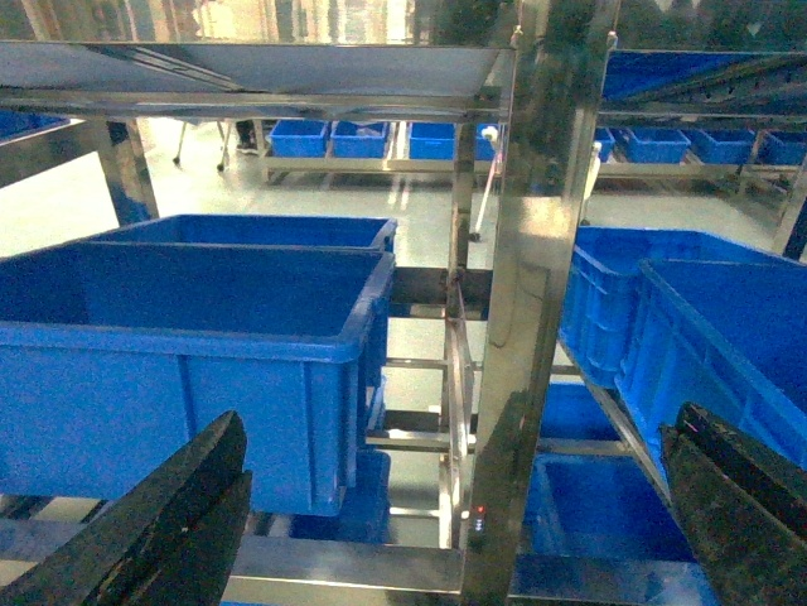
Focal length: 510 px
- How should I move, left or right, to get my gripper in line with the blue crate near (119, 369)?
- Left
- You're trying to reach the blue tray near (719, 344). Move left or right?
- Right
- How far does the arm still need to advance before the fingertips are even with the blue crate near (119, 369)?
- Around 24.8 cm
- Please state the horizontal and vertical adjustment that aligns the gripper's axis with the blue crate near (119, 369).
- Left: 23.8 cm; down: 16.9 cm
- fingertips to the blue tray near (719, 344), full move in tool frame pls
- Right: 23.7 cm; down: 15.6 cm; forward: 26.1 cm
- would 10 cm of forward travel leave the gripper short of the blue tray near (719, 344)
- Yep
